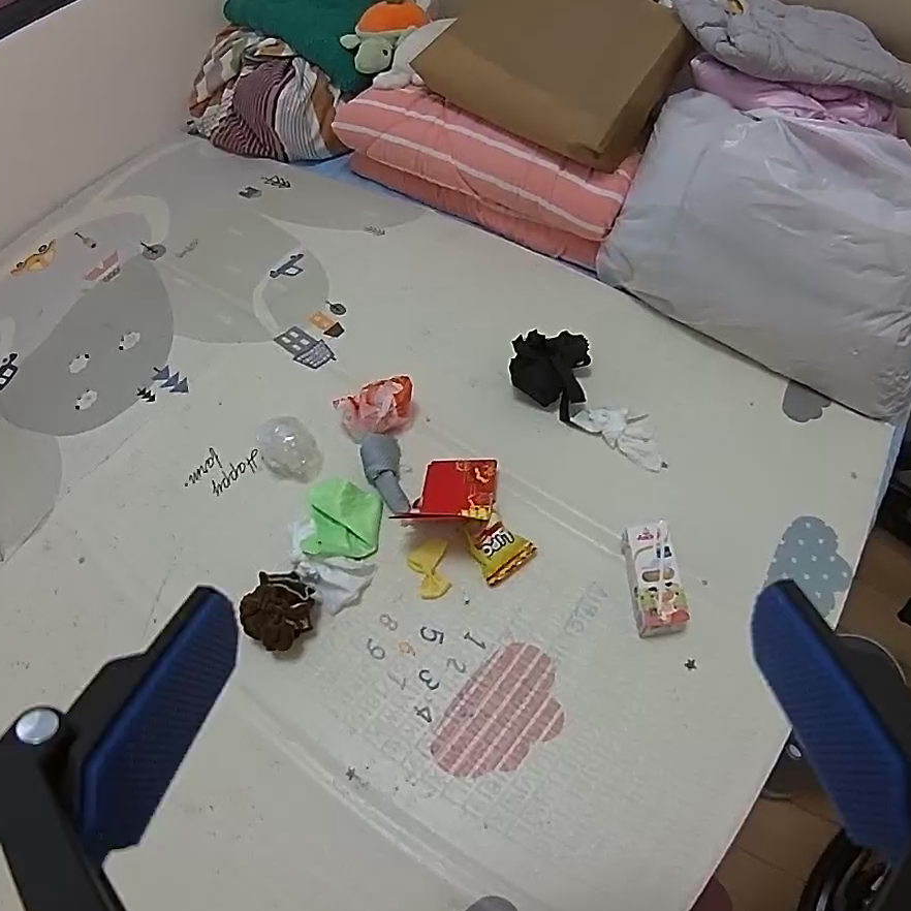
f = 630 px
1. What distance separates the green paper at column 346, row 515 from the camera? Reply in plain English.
It's 71.7 centimeters away.
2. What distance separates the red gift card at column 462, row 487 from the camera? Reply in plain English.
It's 73.7 centimeters away.
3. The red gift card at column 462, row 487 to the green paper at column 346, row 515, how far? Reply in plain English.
approx 14.0 centimeters
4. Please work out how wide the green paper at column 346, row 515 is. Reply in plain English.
Somewhere near 8.2 centimeters.
